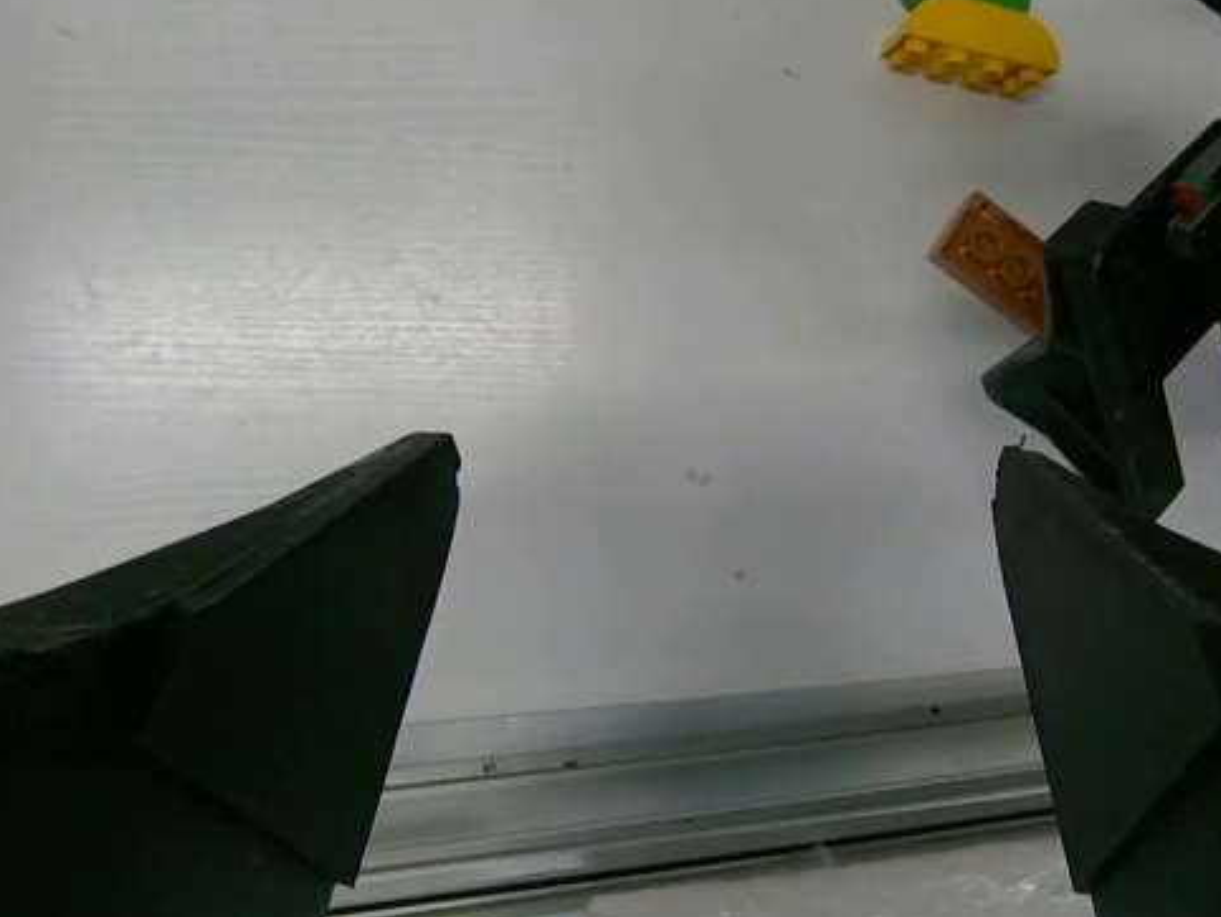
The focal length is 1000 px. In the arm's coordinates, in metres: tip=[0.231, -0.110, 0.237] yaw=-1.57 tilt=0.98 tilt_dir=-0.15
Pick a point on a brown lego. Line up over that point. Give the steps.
Brown lego: pixel (989, 249)
Going straight down, the gripper lands at: (605, 443)
Error right in the image ≈ 0.148 m
Error up in the image ≈ 0.078 m
Image right, in the arm's axes = (cos(yaw), sin(yaw)) = (cos(-1.57), sin(-1.57)) = (0.001, -1.000)
Image up, in the arm's axes = (-sin(yaw), cos(yaw)) = (1.000, 0.001)
Move = error right × image right + error up × image up = 0.148 × (0.001, -1.000) + 0.078 × (1.000, 0.001) = (0.078, -0.148) m
Goal = tip + move = (0.231, -0.110) + (0.078, -0.148) = (0.309, -0.258) m
Length of the move = √(0.078² + (-0.148)²) = 0.167 m
Lined up before moving (within 0.02 m)? 0.167 ≥ 0.02, so no
